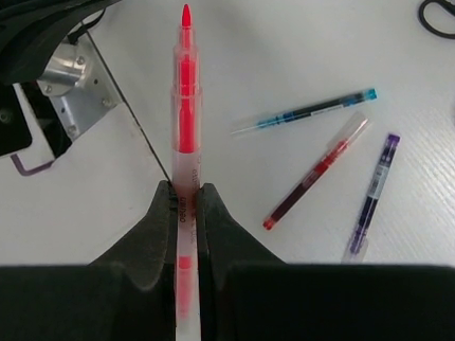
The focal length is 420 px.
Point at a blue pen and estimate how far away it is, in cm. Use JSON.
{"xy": [351, 100], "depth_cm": 37.3}
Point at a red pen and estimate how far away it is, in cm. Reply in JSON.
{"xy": [186, 92], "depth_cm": 12.3}
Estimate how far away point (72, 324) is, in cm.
3.1
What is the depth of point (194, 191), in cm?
13.8
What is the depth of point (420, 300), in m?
0.032
